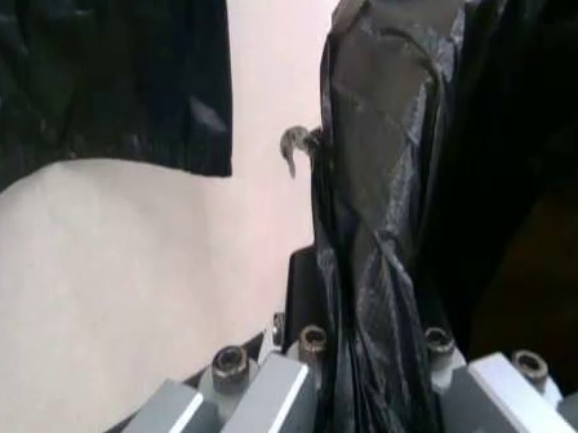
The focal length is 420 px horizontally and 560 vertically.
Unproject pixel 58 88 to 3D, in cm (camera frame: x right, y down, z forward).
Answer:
(-18.5, -7.7, 34.9)

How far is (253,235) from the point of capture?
0.544 metres

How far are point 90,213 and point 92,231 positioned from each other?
0.015m

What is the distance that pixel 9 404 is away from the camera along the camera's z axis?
0.415 metres

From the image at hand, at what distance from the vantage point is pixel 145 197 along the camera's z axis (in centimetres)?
43.6

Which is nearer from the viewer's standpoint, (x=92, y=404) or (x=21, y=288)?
(x=21, y=288)

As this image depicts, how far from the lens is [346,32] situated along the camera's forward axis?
12.1cm

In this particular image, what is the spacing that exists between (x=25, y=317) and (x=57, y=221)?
0.254 feet

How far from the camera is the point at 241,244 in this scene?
537 mm

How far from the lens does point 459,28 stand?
0.106 metres

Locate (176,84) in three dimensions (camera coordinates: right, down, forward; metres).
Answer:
(-0.091, -0.080, 0.346)

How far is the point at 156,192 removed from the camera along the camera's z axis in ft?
1.453

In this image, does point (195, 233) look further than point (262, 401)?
Yes

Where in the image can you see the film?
[381, 263]

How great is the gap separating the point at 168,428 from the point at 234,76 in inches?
16.00

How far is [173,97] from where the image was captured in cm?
35.1

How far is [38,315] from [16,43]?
189 millimetres

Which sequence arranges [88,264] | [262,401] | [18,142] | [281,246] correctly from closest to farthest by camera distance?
[262,401] → [18,142] → [88,264] → [281,246]
